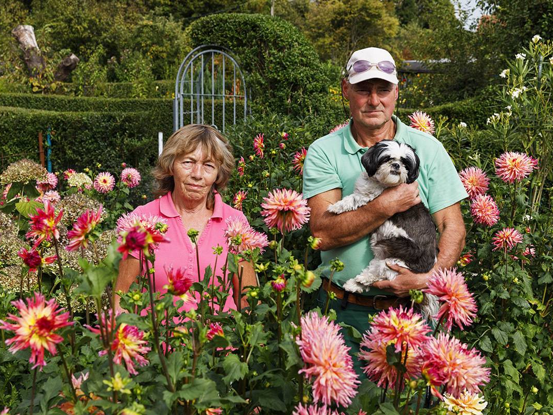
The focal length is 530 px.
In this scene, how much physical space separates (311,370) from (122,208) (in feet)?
12.7

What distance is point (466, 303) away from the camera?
1.13 meters

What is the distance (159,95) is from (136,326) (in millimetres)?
19739

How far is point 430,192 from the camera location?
2264mm

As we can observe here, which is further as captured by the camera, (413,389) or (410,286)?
(410,286)

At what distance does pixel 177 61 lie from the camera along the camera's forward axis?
24.7 metres

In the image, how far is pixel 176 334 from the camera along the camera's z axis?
3.29 ft

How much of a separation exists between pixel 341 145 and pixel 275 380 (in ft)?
4.49

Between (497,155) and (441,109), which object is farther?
(441,109)

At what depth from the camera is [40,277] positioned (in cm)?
150

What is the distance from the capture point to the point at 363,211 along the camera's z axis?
2057mm

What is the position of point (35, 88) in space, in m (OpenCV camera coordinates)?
(-8.15, -4.01, 18.28)

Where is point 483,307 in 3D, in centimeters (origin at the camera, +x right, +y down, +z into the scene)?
(102, 50, 261)

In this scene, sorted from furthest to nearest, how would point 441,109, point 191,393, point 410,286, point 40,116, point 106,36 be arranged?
1. point 106,36
2. point 441,109
3. point 40,116
4. point 410,286
5. point 191,393

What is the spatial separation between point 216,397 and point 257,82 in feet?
24.0

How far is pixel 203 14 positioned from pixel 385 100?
113ft

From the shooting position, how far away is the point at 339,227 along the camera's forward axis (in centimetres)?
207

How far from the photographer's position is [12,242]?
2.41 m

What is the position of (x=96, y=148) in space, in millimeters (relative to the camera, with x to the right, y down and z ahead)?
(-3218, -1050, 9619)

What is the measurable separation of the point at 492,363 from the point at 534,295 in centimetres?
58

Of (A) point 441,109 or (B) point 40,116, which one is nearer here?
(B) point 40,116

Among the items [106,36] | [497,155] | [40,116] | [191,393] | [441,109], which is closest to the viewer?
[191,393]

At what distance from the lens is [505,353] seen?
2.74m
